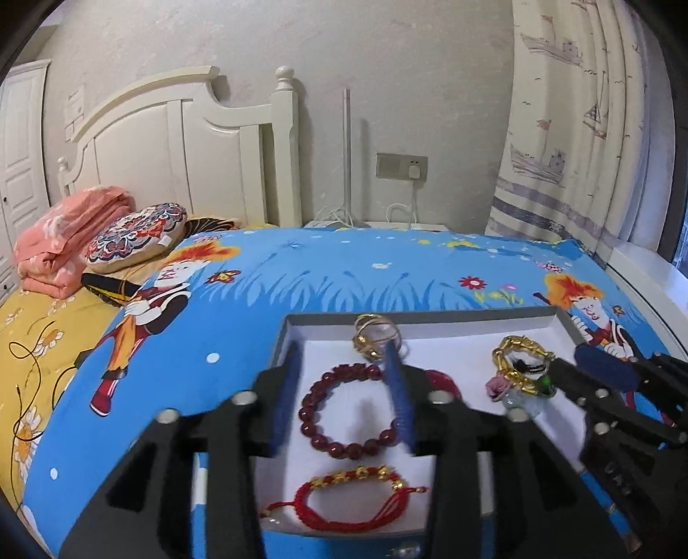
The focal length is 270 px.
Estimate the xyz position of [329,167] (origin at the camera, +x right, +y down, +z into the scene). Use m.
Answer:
(-0.047, -0.394, 0.843)

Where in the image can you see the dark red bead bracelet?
(344, 413)

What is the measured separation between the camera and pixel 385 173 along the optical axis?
839 millimetres

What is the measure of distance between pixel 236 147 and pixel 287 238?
60.1cm

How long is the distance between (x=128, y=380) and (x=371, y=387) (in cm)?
22.9

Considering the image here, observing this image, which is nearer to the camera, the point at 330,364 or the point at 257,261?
the point at 330,364

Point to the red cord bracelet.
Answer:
[344, 499]

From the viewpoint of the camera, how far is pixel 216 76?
649 mm

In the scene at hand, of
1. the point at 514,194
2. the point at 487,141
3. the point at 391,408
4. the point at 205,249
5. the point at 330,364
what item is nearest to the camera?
the point at 391,408

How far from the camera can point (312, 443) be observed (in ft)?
0.481

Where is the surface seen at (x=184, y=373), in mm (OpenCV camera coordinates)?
(-143, 81, 198)

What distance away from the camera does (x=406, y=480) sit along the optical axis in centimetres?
12.9

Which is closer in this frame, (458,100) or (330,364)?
(330,364)

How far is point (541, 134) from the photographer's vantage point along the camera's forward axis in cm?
44.3

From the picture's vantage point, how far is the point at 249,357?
0.221 metres

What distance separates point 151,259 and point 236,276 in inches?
17.85

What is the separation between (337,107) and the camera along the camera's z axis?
0.729 meters

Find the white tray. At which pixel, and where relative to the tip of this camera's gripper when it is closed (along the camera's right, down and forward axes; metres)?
[473,329], offset (0.124, 0.009, 0.097)

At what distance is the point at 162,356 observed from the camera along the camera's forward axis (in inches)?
8.34

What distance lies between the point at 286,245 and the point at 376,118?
62.6cm
